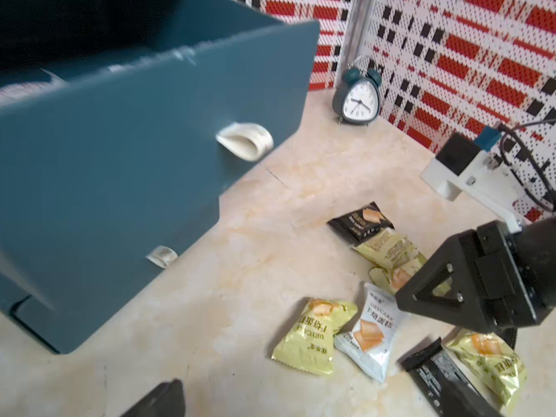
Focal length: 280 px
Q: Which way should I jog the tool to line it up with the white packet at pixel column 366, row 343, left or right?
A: Right
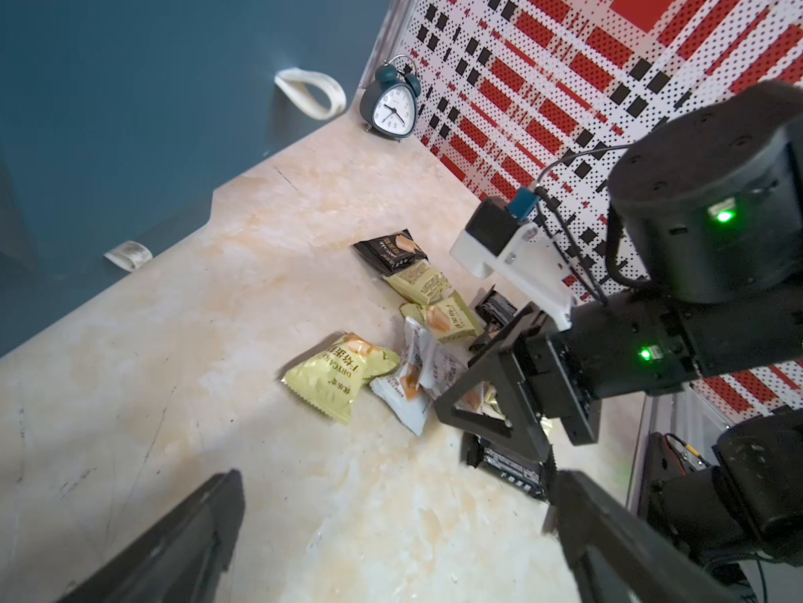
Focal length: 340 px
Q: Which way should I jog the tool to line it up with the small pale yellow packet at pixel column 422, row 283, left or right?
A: Right
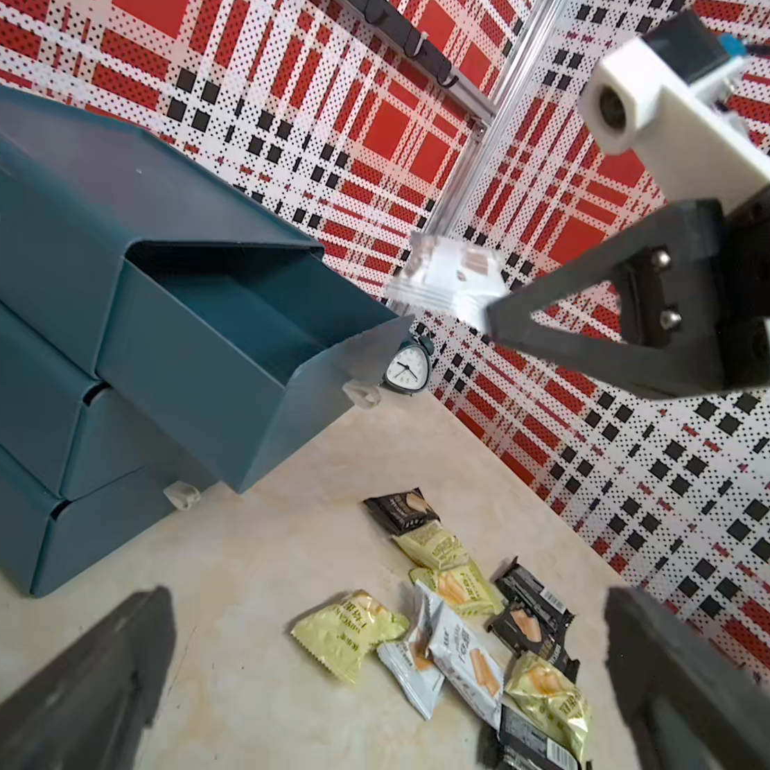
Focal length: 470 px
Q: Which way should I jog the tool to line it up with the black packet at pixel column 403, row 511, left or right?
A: Right
